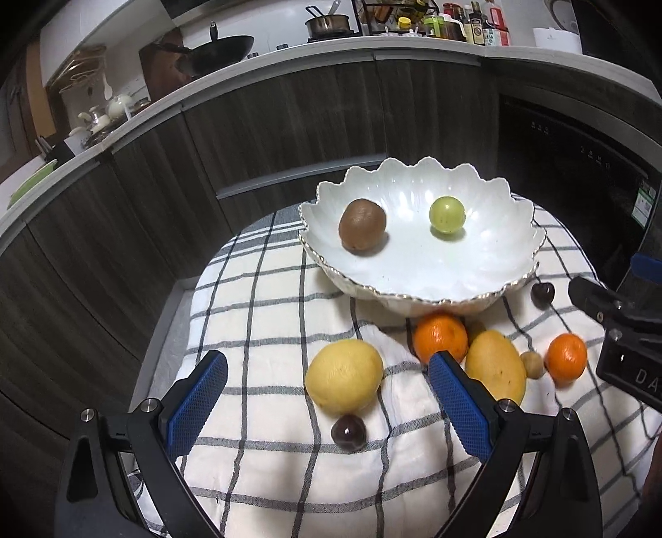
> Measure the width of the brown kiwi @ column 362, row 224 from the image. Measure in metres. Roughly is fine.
0.06
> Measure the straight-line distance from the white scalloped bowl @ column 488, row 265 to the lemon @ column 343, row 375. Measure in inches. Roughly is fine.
9
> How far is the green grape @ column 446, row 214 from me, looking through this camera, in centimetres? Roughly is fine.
29
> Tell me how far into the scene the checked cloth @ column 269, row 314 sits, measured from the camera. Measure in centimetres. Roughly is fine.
28
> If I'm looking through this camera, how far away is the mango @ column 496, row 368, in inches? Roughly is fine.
6
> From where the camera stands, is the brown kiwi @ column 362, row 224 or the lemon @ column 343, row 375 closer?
lemon
